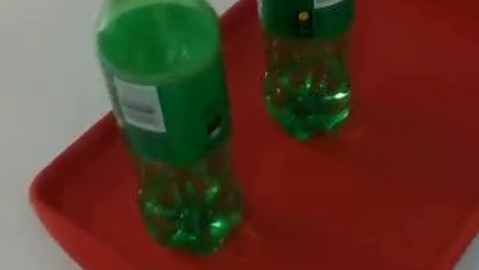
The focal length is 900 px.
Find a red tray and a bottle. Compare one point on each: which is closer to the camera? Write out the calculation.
Red tray: at (363, 216), depth ≈ 57.1 cm
Bottle: at (156, 31), depth ≈ 42.5 cm
Comparison: 42.5 < 57.1
Closer: bottle
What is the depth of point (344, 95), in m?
0.604
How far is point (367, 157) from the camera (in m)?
0.603
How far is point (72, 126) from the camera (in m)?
0.627
